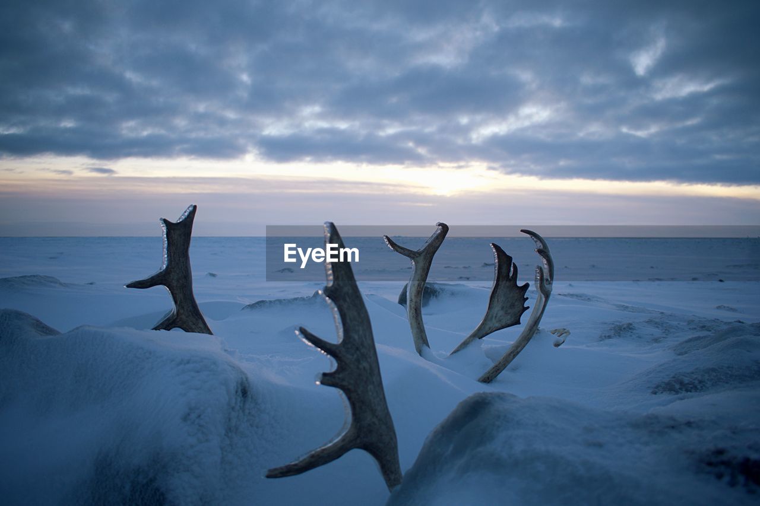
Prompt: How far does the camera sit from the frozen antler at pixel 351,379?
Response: 104.9 cm.

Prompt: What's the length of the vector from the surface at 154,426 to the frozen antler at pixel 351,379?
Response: 40.7 cm.

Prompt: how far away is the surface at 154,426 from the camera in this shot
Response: 104.8 cm.

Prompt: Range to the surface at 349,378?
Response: 104.4 cm.

